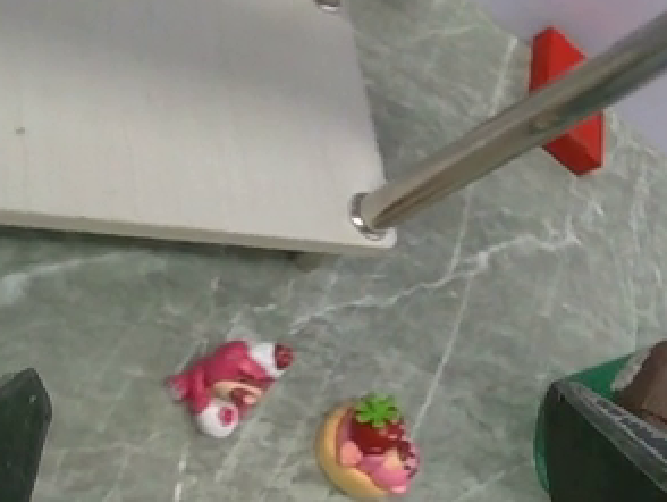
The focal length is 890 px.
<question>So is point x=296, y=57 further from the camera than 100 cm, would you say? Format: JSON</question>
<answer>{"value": false}</answer>
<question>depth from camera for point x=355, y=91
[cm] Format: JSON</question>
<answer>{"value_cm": 57.4}</answer>
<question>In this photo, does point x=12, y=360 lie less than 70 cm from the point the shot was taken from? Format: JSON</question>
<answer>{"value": true}</answer>
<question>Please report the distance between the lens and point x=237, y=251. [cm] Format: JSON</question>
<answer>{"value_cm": 54.8}</answer>
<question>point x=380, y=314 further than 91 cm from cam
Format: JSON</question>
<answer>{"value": false}</answer>
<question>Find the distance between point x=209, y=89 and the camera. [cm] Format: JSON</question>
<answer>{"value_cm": 49.2}</answer>
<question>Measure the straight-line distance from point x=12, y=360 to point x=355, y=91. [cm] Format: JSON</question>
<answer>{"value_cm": 27.1}</answer>
